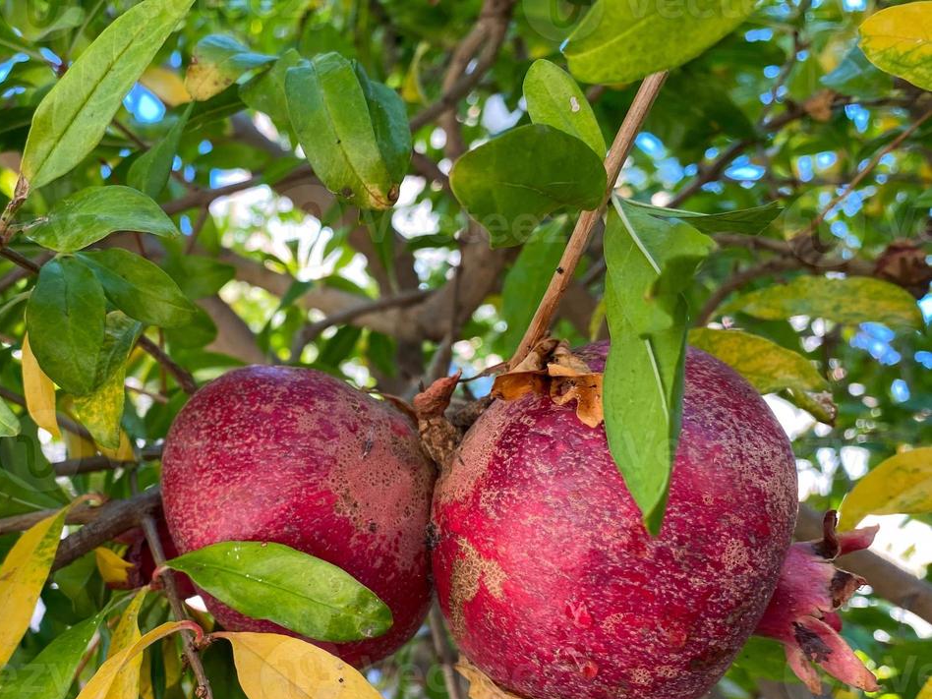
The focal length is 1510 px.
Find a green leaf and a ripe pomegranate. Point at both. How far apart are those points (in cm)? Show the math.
Green leaf: at (646, 347), depth ≈ 30.2 cm
Ripe pomegranate: at (613, 578), depth ≈ 34.8 cm
Gap across the image ≈ 4.9 cm
Depth gap = 34.8 − 30.2 = 4.6 cm
Total distance = √(gap across the image² + depth gap²) = √(4.9² + 4.6²) = 6.7 cm
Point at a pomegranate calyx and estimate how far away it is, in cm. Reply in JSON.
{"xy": [818, 608], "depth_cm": 37.8}
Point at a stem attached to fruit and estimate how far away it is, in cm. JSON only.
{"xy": [588, 217], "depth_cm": 33.4}
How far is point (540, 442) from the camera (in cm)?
36.0
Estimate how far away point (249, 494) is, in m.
0.390
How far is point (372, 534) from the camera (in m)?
0.392
